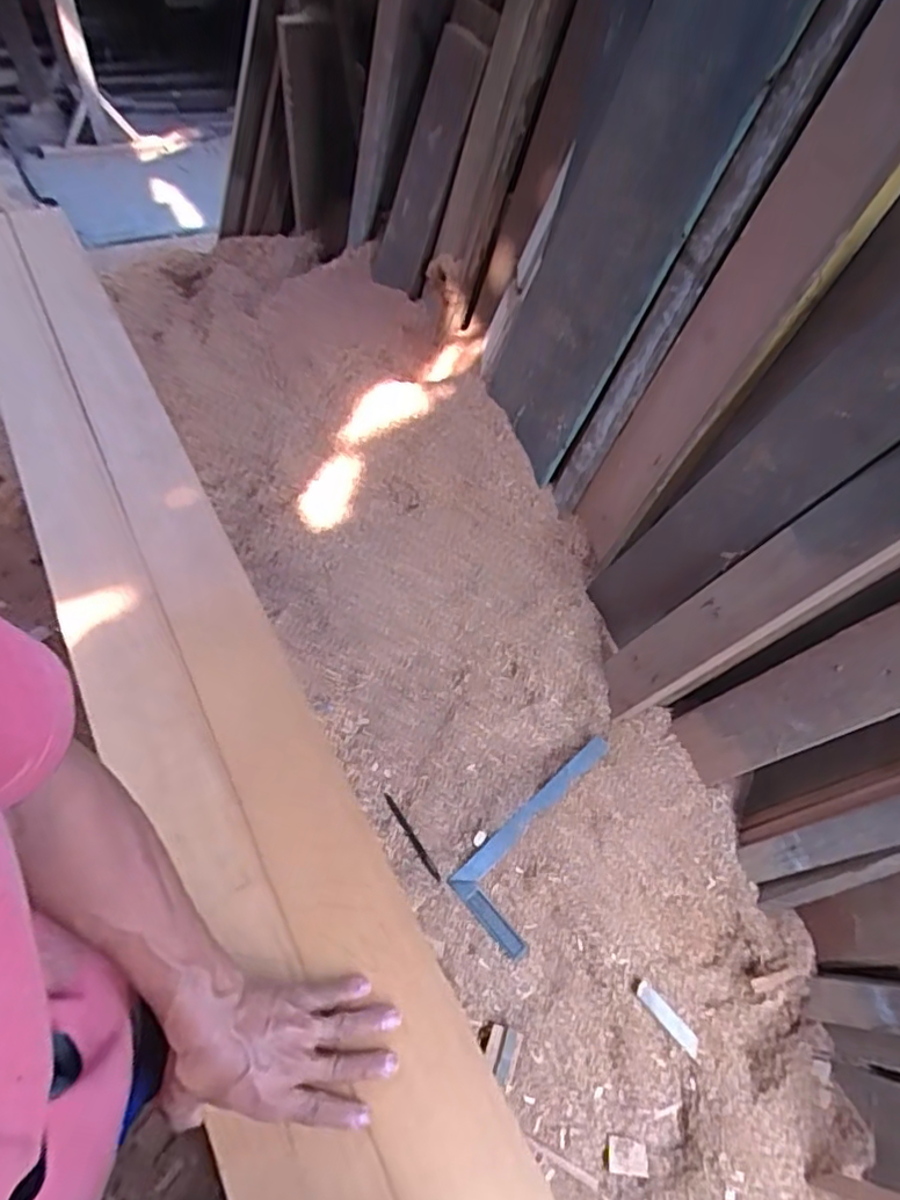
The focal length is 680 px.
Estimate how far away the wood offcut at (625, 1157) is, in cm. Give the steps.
Opposite edges: (626, 1137), (627, 1177)
Physical span ≈ 4.9 cm
Span in pixels = √((627 − 626)² + (1177 − 1137)²) = 40 px
Distance = focal length × physical span ÷ span in pixels = 680 × 4.9 ÷ 40 = 83.3 cm
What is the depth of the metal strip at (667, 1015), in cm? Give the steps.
Opposite edges: (637, 983), (698, 1055)
Physical span ≈ 12.2 cm
Span in pixels = √((698 − 637)² + (1055 − 983)²) = 94 px
Distance = focal length × physical span ÷ span in pixels = 680 × 12.2 ÷ 94 = 88.3 cm
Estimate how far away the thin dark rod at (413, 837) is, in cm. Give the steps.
Opposite edges: (385, 792), (439, 882)
Physical span ≈ 14.4 cm
Span in pixels = √((439 − 385)² + (882 − 792)²) = 105 px
Distance = focal length × physical span ÷ span in pixels = 680 × 14.4 ÷ 105 = 93.3 cm
